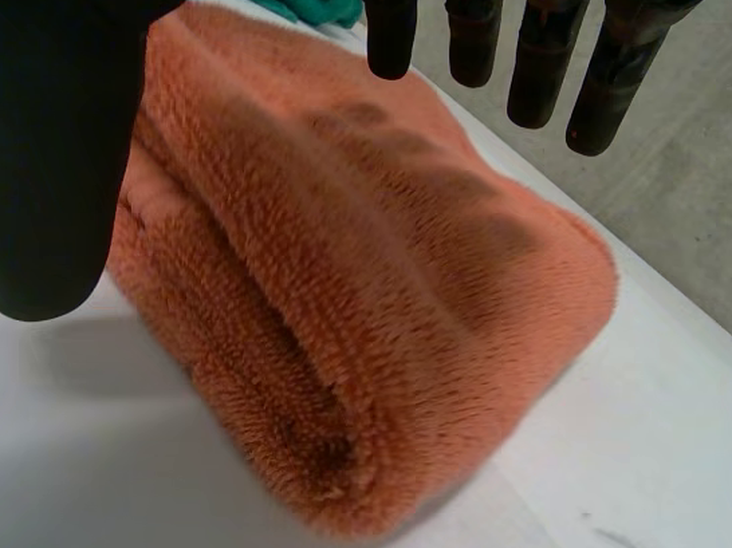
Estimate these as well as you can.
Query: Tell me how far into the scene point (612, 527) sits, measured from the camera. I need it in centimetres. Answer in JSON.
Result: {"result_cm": 17.5}
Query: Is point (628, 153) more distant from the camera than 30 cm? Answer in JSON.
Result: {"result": true}
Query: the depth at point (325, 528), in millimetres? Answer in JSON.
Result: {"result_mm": 117}
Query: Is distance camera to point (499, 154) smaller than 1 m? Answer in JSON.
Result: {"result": true}
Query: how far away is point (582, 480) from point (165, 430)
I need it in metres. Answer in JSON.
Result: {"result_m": 0.146}
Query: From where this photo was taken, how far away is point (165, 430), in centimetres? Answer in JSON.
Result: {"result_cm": 11.5}
